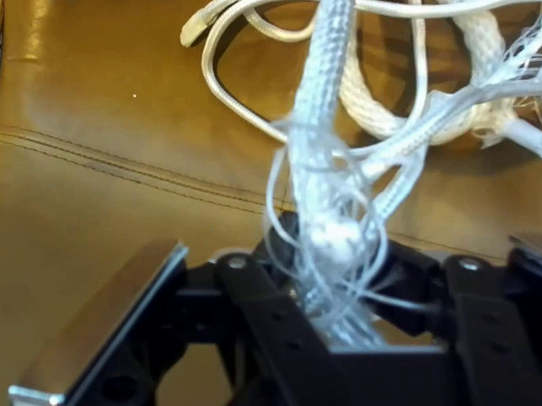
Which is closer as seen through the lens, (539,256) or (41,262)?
(539,256)

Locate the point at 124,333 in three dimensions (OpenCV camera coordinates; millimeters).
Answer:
(-30, 26, 99)

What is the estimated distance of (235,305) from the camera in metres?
0.108

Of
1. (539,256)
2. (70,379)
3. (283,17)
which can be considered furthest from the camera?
(283,17)

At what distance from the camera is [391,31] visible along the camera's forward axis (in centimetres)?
29.0

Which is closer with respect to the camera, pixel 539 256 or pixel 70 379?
pixel 70 379

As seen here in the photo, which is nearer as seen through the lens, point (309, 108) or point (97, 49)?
point (309, 108)

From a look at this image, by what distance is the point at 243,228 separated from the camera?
0.308m

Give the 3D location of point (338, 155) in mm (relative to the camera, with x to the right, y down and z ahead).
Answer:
(21, -15, 159)

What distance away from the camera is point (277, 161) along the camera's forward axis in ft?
0.993

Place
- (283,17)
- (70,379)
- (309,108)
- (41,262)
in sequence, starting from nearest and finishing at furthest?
(70,379)
(309,108)
(41,262)
(283,17)

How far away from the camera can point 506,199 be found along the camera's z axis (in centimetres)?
31.1

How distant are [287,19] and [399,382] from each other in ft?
0.808

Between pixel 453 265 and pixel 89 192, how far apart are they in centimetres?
23.3

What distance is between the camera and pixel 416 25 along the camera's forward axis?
11.16 inches

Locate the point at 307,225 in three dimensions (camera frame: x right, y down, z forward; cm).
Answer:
(1.1, 0.7, 14.9)

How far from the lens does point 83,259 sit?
26.2cm

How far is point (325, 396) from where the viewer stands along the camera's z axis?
0.078 m

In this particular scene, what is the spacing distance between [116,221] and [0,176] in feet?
0.259

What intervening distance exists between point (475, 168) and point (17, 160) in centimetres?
28.6

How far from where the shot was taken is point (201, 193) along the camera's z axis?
1.048 feet

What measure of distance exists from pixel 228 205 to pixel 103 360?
0.750 ft

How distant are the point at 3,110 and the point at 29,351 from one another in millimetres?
180
